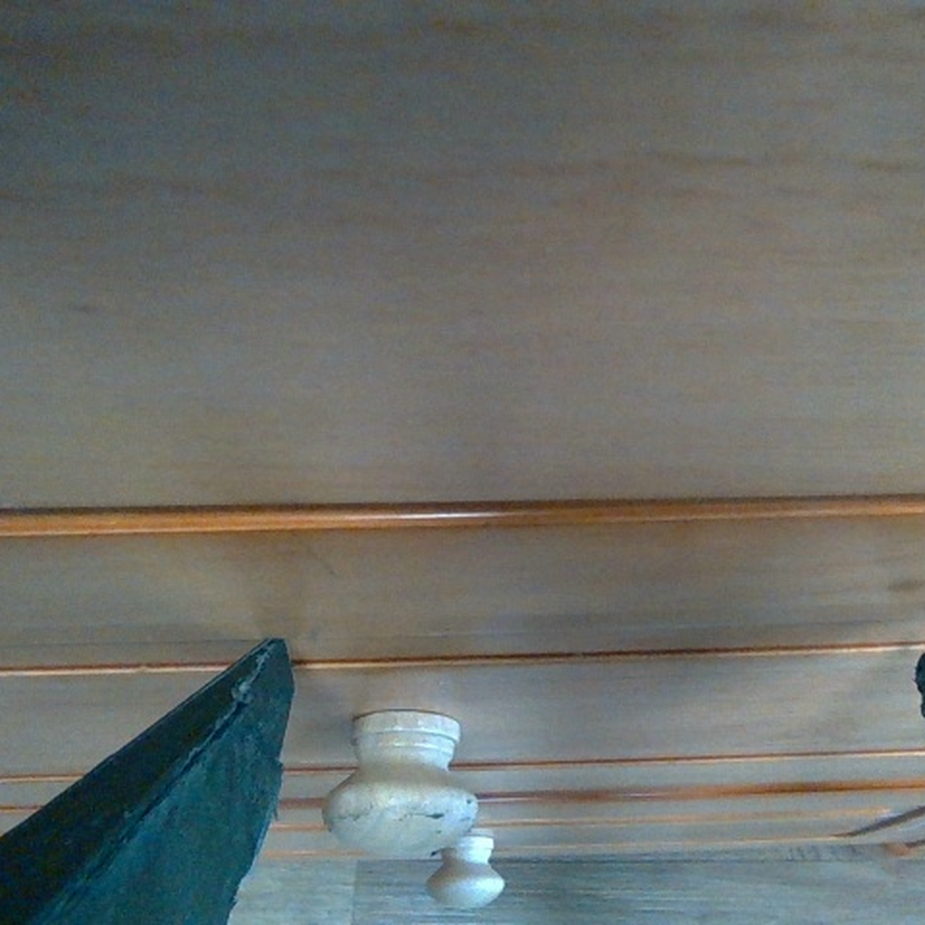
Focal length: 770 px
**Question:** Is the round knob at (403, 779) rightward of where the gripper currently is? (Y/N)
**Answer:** N

